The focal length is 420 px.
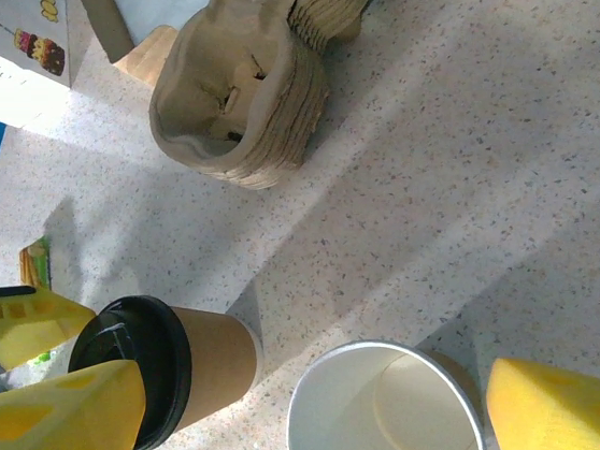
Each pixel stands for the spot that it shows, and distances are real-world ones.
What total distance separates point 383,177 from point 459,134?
0.184 feet

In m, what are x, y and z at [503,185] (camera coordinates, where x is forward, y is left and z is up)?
(0.249, -0.122, 0.024)

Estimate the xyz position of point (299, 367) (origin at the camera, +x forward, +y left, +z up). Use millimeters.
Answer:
(297, 0, -101)

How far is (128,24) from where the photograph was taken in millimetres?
454

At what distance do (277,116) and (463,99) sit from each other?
4.82 inches

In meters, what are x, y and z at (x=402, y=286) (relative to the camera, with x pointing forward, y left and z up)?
(0.270, -0.066, -0.040)

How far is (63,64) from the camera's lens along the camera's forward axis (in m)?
0.514

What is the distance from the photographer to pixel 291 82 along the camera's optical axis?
0.803 ft

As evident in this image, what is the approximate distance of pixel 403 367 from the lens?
259 millimetres

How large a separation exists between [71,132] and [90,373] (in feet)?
1.603

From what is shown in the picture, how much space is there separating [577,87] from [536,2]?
0.063 metres

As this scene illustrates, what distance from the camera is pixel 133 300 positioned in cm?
25.2

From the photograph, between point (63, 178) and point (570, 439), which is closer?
point (570, 439)

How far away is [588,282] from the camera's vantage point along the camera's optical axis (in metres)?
0.219

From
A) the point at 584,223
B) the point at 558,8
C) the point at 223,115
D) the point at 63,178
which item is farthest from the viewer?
the point at 63,178

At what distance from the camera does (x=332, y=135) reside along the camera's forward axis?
31.4 cm

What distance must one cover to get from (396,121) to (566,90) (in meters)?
0.102

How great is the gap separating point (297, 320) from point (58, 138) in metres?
0.393

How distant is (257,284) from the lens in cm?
32.7

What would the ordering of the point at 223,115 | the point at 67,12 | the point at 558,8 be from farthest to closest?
the point at 67,12
the point at 223,115
the point at 558,8

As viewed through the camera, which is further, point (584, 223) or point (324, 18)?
point (324, 18)

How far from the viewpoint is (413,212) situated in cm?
27.4

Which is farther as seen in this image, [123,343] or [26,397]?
[123,343]
